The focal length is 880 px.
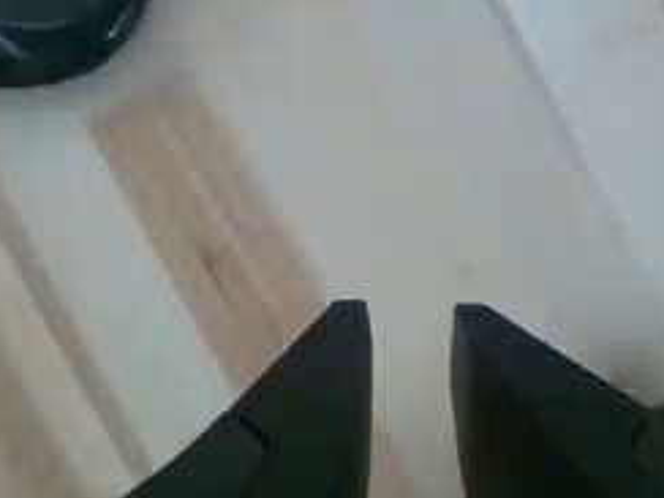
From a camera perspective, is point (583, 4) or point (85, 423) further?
point (85, 423)

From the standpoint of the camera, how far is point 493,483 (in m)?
0.089

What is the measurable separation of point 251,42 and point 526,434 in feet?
0.734

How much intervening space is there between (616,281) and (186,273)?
0.141 m

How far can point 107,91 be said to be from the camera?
0.288 meters

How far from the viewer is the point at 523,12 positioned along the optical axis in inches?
10.72

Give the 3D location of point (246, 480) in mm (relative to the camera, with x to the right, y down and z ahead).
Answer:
(-6, 16, 64)

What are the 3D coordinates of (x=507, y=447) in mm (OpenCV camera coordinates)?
(16, 18, 84)

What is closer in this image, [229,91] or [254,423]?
[254,423]

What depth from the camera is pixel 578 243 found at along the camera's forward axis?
285 mm

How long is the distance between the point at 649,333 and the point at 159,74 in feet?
0.592

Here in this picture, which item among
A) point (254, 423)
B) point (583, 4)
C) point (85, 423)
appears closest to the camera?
point (254, 423)

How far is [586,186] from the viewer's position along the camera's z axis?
0.281 meters

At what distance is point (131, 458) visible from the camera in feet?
1.016

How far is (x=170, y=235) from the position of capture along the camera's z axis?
295 mm

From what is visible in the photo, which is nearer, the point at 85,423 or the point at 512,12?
the point at 512,12

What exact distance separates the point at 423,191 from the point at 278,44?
6.7 cm

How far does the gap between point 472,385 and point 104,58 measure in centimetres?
21.4

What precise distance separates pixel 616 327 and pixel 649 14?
100mm

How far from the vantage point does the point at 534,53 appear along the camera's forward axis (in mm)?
274

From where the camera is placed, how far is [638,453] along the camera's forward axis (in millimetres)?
69

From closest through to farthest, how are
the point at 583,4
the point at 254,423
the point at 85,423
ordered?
1. the point at 254,423
2. the point at 583,4
3. the point at 85,423

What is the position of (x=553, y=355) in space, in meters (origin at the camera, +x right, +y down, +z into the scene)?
(0.022, 0.011, 0.090)
